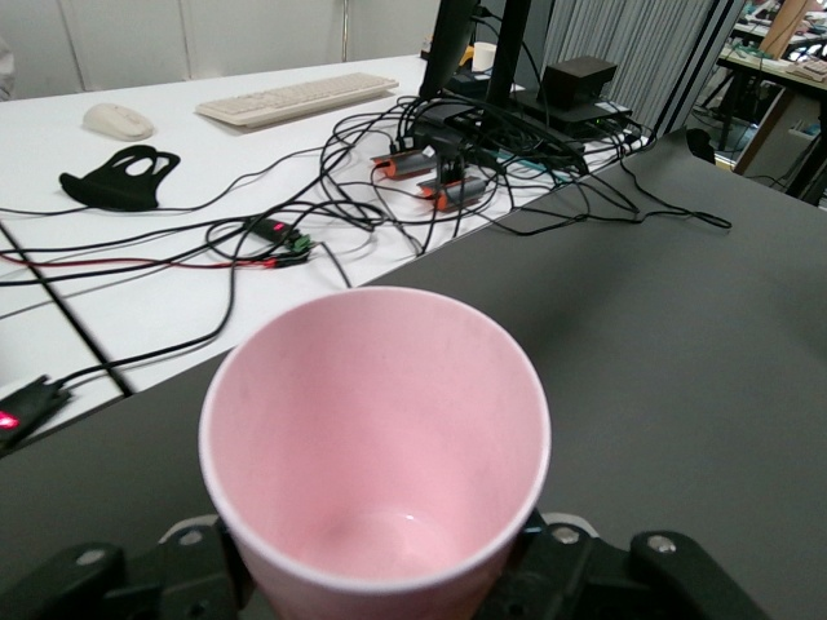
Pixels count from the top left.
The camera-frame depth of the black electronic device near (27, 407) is 15.4 inches.
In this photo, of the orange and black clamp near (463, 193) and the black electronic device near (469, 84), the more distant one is the black electronic device.
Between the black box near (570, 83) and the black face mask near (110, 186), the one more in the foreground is the black face mask.
